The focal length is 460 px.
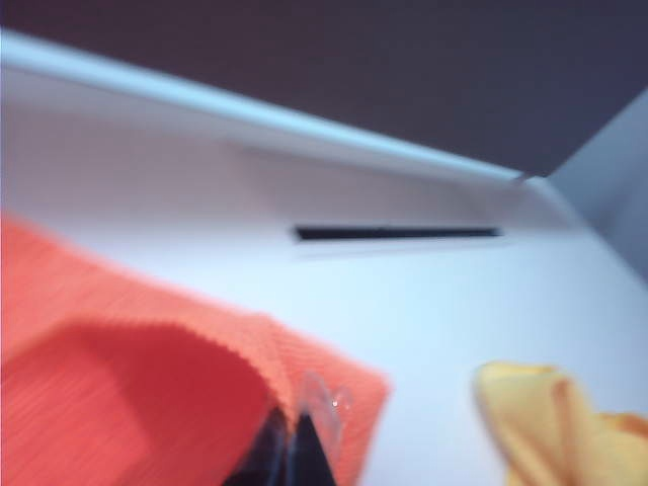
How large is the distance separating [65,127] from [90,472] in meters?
0.19

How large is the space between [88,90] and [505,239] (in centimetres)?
49.1

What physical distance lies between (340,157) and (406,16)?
13.6cm

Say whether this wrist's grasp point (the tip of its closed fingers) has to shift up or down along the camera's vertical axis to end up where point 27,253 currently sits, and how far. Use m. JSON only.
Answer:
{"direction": "up", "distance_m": 0.035}

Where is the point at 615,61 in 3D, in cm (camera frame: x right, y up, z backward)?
(39.8, 25.8, -64.9)

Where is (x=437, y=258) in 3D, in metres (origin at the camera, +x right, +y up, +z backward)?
(0.099, -0.014, -0.431)

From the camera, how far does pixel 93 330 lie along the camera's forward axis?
0.16 metres

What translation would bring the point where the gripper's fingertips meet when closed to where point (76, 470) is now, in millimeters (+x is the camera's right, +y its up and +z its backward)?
(-66, -29, -41)

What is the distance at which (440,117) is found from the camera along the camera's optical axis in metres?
0.54

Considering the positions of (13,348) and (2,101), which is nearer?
(13,348)

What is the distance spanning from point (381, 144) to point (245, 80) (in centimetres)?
23.3

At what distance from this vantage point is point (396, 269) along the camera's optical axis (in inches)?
14.59

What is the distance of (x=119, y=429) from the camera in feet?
0.49

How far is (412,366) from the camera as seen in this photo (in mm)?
296

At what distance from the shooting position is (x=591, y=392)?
43.4 centimetres

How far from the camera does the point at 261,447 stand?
0.08 metres

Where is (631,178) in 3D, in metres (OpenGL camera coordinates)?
(0.720, 0.158, -1.113)

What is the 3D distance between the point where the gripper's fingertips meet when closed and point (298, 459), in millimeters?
15

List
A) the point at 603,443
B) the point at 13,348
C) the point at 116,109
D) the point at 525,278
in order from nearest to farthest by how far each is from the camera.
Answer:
the point at 13,348 < the point at 603,443 < the point at 116,109 < the point at 525,278

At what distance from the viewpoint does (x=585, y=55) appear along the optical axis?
1.946 ft

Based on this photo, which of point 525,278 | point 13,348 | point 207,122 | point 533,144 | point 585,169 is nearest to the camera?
point 13,348

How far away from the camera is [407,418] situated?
10.29 inches

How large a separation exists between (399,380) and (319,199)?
0.517ft

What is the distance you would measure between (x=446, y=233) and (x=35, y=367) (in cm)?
40.4

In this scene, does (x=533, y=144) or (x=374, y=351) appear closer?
(x=374, y=351)

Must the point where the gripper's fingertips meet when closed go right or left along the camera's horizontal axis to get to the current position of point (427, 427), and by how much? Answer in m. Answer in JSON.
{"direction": "right", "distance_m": 0.064}

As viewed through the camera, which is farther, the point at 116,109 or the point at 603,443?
the point at 116,109
